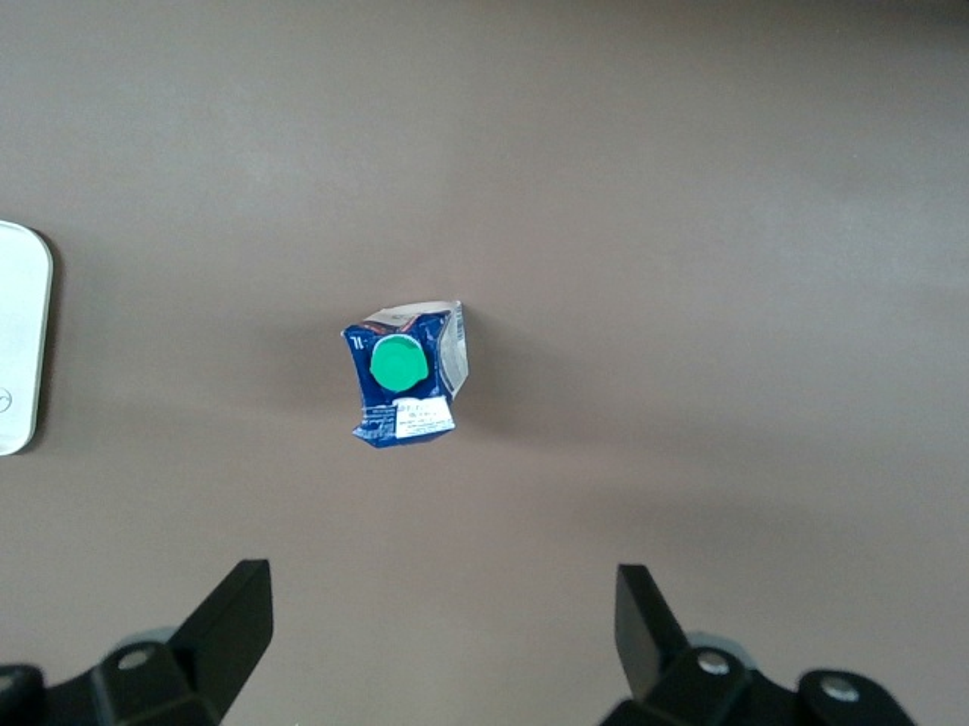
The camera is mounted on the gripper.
Does the direction the gripper faces take it within 0.02 metres of the milk at (401, 386)?
[1] Yes
[2] No
2
